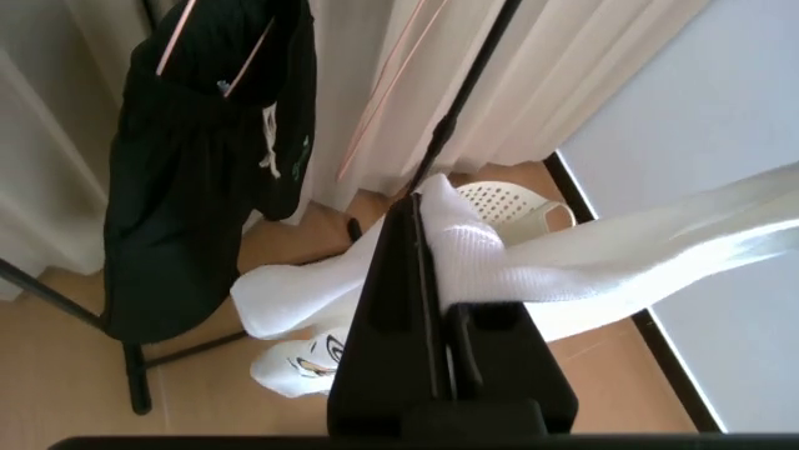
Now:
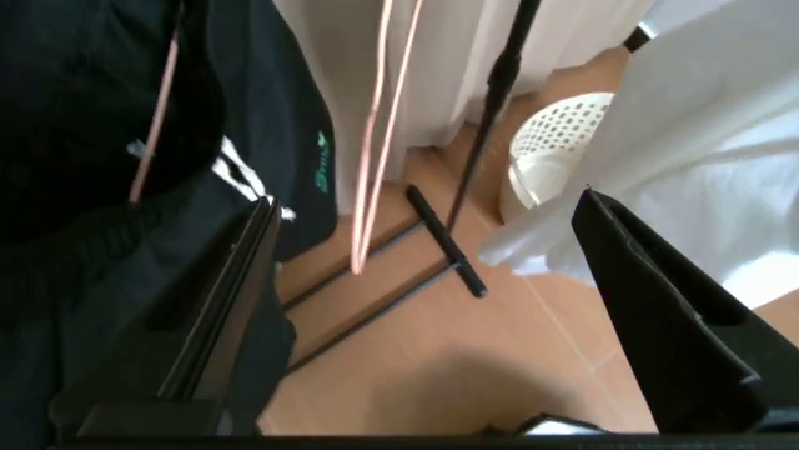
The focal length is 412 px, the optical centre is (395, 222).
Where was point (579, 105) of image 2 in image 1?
[498, 190]
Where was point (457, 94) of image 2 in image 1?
[409, 153]
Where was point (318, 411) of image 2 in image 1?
[214, 394]
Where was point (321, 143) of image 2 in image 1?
[305, 143]
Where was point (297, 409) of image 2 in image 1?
[195, 387]
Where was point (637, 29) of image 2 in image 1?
[553, 153]
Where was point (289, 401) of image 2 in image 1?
[188, 379]
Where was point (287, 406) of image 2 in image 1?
[186, 383]
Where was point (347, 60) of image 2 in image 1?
[336, 97]
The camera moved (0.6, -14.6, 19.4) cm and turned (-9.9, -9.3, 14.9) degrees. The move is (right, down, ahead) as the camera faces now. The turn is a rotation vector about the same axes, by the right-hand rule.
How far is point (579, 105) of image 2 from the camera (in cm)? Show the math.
Match in image 1: (498, 190)
Lens distortion: small
With the camera's turn undone = (498, 190) rotated by (9.9, 9.3, -14.9) degrees = (554, 76)
Parallax in y = 76 - 105 = -29 px
Pixels from centre = 76 - 222 = -146 px
Depth = (focal length * move down - pixels from centre * move ahead) / parallax = (412 * (-14.6) - (-146) * 19.4) / (-29) = (-6015.2 - (-2832.4)) / (-29) = -3182.8 / (-29) = 109.8 cm
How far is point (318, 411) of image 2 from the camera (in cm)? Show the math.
Match in image 1: (214, 394)
Lens distortion: small
With the camera's turn undone = (214, 394) rotated by (9.9, 9.3, -14.9) degrees = (332, 338)
Parallax in y = 338 - 411 = -73 px
Pixels from centre = 338 - 222 = 116 px
Depth = (focal length * move down - pixels from centre * move ahead) / parallax = (412 * (-14.6) - 116 * 19.4) / (-73) = (-6015.2 - 2250.4) / (-73) = -8265.6 / (-73) = 113.2 cm
